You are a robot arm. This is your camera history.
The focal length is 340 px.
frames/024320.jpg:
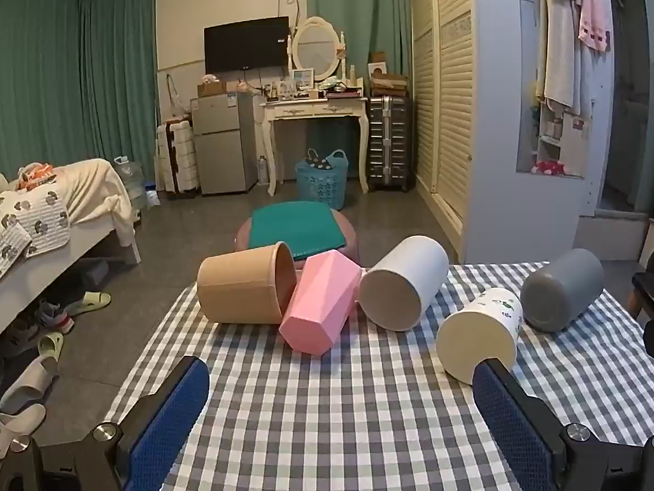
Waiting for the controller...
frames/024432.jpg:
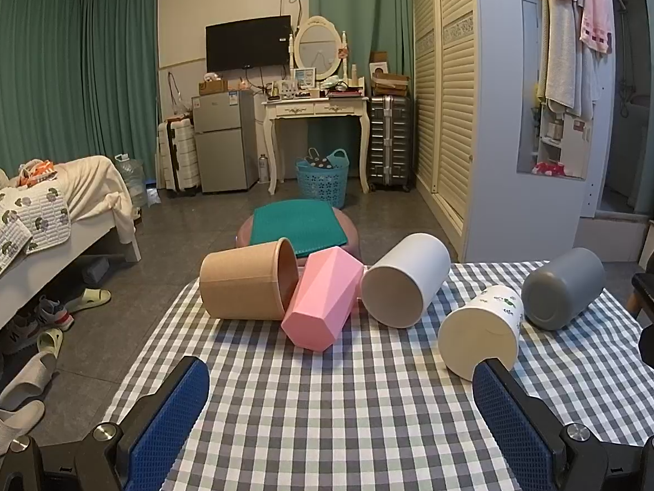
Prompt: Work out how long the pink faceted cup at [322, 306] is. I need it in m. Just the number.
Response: 0.107

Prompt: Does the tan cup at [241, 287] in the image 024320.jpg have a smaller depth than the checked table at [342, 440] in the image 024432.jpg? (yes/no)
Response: no

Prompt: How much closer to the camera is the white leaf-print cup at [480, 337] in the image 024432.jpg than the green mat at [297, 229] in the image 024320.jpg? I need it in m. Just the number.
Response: 0.437

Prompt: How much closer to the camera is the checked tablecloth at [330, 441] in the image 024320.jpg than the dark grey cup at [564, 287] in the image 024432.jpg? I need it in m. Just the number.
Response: 0.059

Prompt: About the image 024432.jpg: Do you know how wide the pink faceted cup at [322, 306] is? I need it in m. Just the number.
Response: 0.057

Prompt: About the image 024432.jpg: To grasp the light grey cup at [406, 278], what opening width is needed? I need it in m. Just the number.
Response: 0.066

